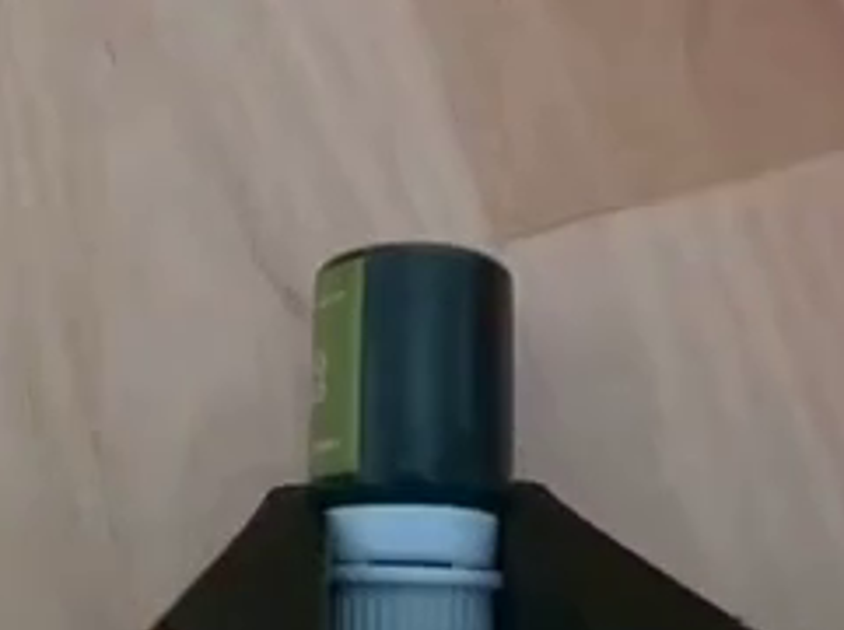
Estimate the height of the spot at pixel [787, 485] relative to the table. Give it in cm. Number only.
0.0
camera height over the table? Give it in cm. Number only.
11.1
